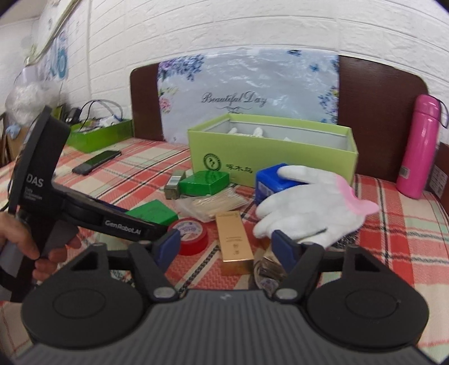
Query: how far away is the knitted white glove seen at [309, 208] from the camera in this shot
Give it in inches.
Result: 8 inches
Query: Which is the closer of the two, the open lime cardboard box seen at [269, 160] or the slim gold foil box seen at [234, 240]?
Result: the slim gold foil box
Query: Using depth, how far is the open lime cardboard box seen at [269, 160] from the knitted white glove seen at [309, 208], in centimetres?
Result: 12 centimetres
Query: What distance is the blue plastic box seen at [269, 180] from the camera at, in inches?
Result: 10 inches
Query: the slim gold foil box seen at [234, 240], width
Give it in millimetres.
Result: 31 millimetres
